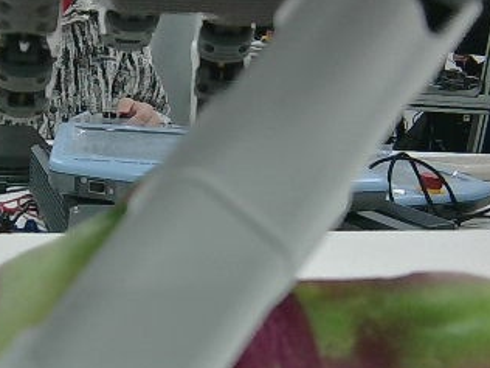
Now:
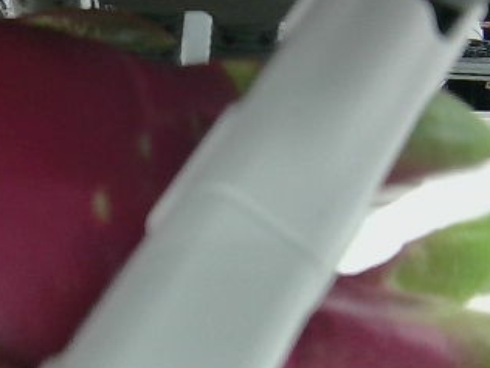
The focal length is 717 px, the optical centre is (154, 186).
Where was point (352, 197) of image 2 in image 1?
moved
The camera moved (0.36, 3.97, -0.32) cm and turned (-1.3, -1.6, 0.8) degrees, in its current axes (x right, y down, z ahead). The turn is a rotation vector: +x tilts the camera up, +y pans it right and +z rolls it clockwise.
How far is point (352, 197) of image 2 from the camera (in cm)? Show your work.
In image 1: it moved, so can't triangulate
Depth ≈ 7.8 cm
